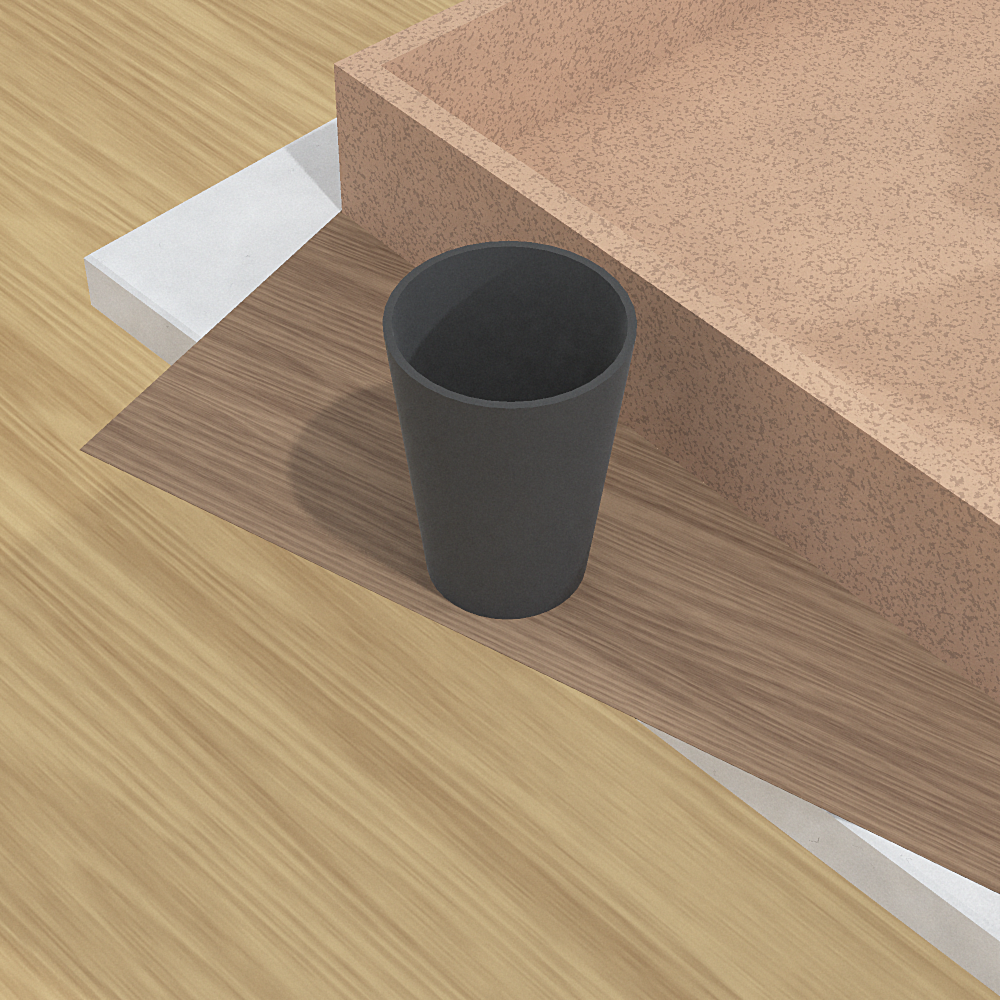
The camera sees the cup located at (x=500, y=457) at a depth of 70.5 centimeters.
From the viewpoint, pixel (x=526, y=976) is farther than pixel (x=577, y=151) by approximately 47.4 centimeters.
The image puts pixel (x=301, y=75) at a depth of 214.2 centimeters.
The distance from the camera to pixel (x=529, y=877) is 149.0 centimeters.
